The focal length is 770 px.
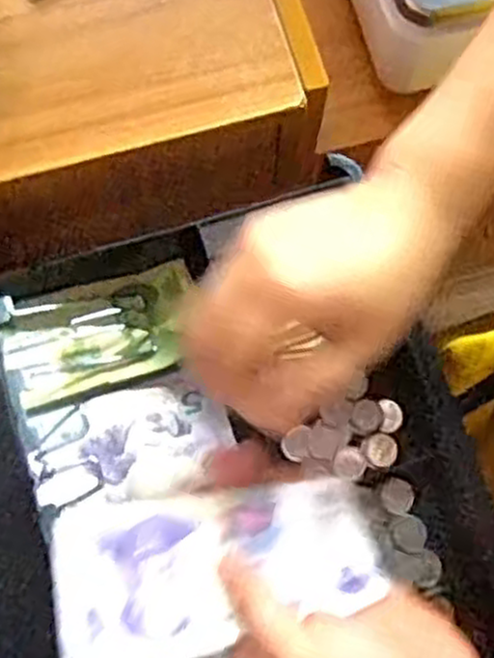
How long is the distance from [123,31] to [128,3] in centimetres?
2.0

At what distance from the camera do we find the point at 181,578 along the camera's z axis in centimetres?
34.6

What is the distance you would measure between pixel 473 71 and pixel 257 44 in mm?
170

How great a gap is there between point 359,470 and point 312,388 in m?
0.136

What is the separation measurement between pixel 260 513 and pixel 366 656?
77 mm

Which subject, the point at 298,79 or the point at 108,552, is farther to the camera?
the point at 298,79

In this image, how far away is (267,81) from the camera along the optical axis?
1.459 ft

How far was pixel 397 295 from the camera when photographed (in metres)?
0.322

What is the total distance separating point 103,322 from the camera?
0.476 metres

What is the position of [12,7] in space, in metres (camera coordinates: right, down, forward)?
(-0.141, -0.194, 0.452)

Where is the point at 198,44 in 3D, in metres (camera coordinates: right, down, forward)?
(-0.029, -0.171, 0.450)

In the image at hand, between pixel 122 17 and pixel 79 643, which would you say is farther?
pixel 122 17

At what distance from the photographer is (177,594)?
1.122 feet

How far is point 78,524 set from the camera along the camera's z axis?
343mm

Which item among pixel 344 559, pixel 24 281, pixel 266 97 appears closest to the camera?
pixel 344 559

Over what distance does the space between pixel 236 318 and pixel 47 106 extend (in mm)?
208

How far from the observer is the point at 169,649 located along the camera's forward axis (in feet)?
1.078

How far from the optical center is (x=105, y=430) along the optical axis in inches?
18.46

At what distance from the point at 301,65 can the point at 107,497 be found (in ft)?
0.904

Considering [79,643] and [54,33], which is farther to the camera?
[54,33]

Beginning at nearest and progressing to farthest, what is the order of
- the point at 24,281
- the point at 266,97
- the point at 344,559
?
the point at 344,559 → the point at 266,97 → the point at 24,281

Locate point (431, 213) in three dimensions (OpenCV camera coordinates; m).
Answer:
(0.078, -0.049, 0.321)

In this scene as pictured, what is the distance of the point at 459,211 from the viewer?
1.054ft
